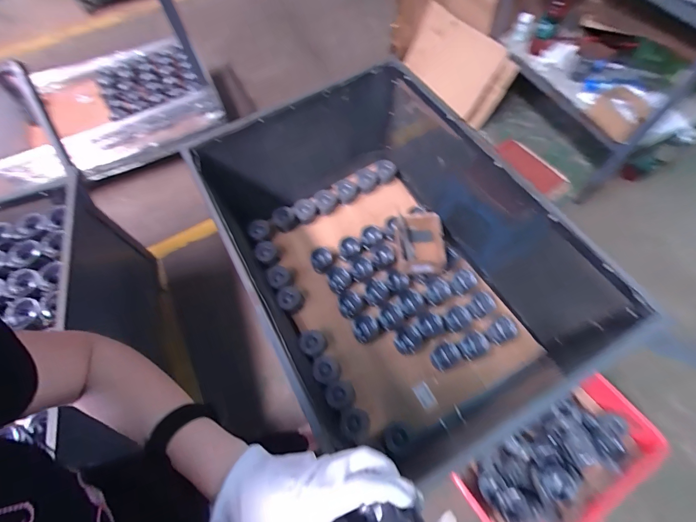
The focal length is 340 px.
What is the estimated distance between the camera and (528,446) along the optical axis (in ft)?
3.754

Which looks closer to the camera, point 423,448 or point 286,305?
point 423,448

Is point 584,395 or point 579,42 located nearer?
point 584,395

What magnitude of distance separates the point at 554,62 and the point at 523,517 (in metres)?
1.780

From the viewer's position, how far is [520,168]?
45.72 inches

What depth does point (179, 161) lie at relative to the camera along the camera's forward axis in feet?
5.726

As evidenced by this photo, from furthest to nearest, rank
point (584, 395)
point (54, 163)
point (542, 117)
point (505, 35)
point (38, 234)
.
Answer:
point (542, 117)
point (505, 35)
point (54, 163)
point (584, 395)
point (38, 234)

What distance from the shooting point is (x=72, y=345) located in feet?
1.102

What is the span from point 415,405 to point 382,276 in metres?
0.453

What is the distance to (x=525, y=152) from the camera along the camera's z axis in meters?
1.140

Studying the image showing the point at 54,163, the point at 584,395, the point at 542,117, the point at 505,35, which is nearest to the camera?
the point at 584,395

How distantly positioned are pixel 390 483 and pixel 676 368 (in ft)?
5.812

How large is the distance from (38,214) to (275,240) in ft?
2.357

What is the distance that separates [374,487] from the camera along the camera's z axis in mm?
289

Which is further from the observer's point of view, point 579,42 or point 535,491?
point 579,42

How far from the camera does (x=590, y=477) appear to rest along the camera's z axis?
1.125m

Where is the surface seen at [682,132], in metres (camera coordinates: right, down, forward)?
(1.324, -0.510, 1.347)

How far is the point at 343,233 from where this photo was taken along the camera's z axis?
1355mm

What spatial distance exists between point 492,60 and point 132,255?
1.802m

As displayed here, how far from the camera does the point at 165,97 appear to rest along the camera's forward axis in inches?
67.99

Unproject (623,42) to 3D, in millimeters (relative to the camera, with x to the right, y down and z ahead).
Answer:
(1149, -909, 1418)

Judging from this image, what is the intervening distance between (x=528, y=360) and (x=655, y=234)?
4.052 feet

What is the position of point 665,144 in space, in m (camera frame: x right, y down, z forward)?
(1.331, -0.488, 1.425)
